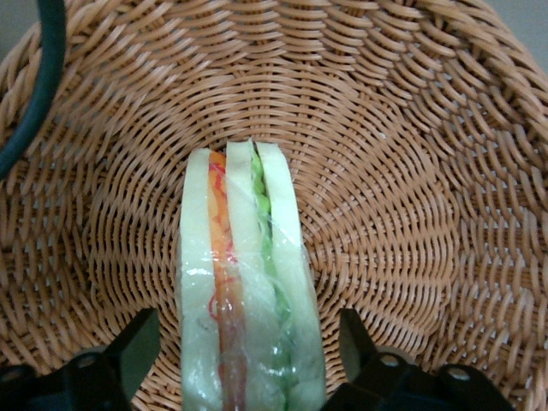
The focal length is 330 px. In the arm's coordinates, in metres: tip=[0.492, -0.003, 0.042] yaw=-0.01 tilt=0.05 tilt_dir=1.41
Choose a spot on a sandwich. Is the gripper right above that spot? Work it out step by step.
Sandwich: pixel (248, 282)
Going straight down, the gripper lands at: (251, 316)
Gap right in the picture ≈ 0.002 m
Gap up in the picture ≈ 0.029 m
Picture right, in the arm's axes = (cos(yaw), sin(yaw)) = (cos(-0.01), sin(-0.01)) = (1.000, -0.010)
Picture up, in the arm's axes = (-sin(yaw), cos(yaw)) = (0.010, 1.000)
Move = gap right × picture right + gap up × picture up = 0.002 × (1.000, -0.010) + 0.029 × (0.010, 1.000) = (0.002, 0.029) m
Target = tip + move = (0.492, -0.003) + (0.002, 0.029) = (0.494, 0.026) m
Distance to move = √(0.002² + 0.029²) = 0.029 m
Lined up (within 0.02 m)? 0.029 ≥ 0.02, so no
